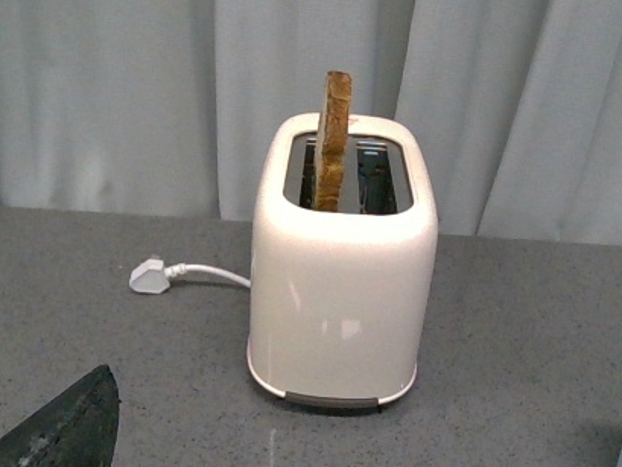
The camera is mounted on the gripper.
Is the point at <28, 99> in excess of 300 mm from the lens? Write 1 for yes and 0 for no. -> 1
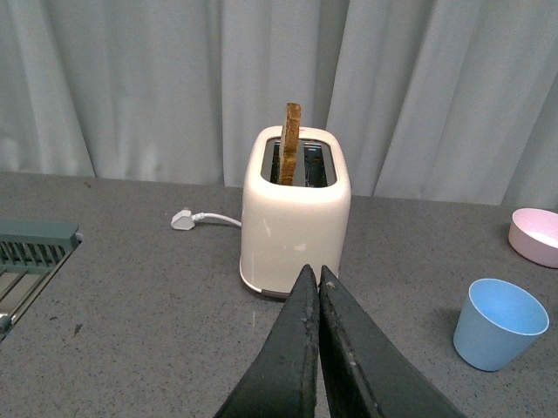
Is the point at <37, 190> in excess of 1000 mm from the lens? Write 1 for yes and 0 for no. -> 0
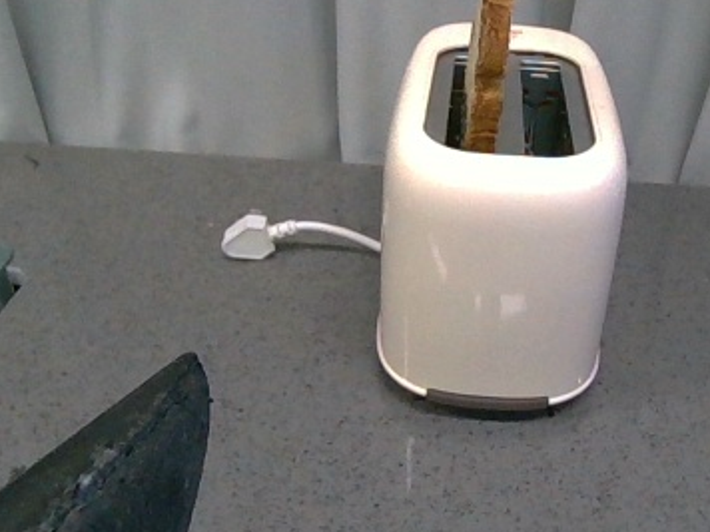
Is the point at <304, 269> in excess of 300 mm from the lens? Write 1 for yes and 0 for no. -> 1
